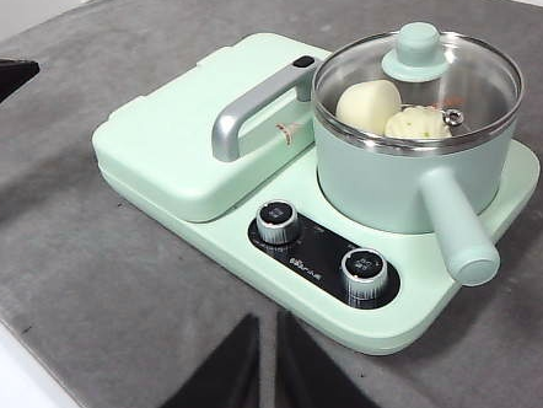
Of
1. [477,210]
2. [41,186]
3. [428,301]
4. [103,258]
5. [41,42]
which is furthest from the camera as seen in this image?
[41,42]

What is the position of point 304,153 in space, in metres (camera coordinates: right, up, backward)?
(0.031, 0.048, -0.523)

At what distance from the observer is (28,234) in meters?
0.56

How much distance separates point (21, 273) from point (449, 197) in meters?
0.39

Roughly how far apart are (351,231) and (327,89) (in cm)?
11.9

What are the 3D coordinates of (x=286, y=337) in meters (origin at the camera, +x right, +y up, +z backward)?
(0.003, -0.026, -0.106)

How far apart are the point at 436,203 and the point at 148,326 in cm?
25.4

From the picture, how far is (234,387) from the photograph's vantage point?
88 millimetres

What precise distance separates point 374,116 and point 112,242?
277 mm

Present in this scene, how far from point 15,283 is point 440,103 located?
1.338ft

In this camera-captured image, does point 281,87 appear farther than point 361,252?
Yes

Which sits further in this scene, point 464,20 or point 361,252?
point 464,20

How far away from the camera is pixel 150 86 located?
747 millimetres

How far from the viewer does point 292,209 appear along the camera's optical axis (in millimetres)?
442

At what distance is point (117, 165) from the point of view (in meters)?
0.50

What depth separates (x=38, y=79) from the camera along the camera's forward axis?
792 mm

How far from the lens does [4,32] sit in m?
1.52

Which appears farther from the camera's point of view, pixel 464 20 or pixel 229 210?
pixel 464 20

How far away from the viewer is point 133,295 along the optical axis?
48.9 centimetres

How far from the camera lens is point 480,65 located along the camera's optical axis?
442 millimetres

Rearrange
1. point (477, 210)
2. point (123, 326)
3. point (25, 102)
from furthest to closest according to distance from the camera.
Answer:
1. point (25, 102)
2. point (123, 326)
3. point (477, 210)

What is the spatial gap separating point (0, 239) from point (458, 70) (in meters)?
0.46

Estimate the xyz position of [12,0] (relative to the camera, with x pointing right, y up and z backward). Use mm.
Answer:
(-704, 555, -1505)
